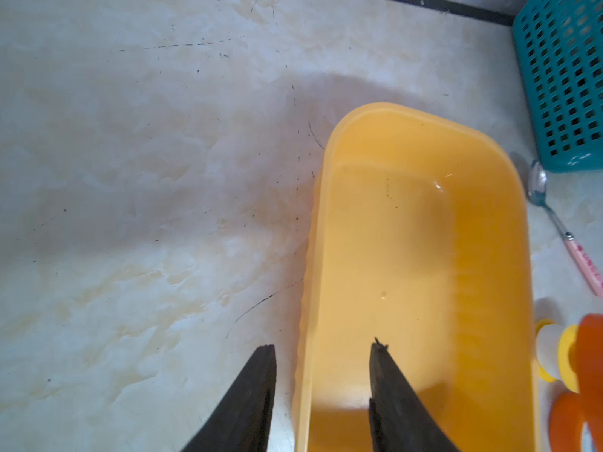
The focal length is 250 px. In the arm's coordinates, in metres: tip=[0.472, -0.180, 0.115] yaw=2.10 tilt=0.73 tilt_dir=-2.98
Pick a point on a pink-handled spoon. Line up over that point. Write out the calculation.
Pink-handled spoon: at (536, 174)
Spot straight below the gripper: (277, 319)
Gap right in the image ~ 0.289 m
Gap up in the image ~ 0.132 m
Image right, in the arm's axes = (cos(yaw), sin(yaw)) = (cos(2.10), sin(2.10)) = (-0.505, 0.863)
Image up, in the arm's axes = (-sin(yaw), cos(yaw)) = (-0.863, -0.505)
Move = gap right * image right + gap up * image up = 0.289 * (-0.505, 0.863) + 0.132 * (-0.863, -0.505) = (-0.260, 0.183) m
New position = tip + move = (0.472, -0.180) + (-0.260, 0.183) = (0.212, 0.003) m
Distance to move = sqrt((-0.260)**2 + 0.183**2) = 0.318 m
Lined up to begin with (within 0.02 m)? 0.318 >= 0.02, so no
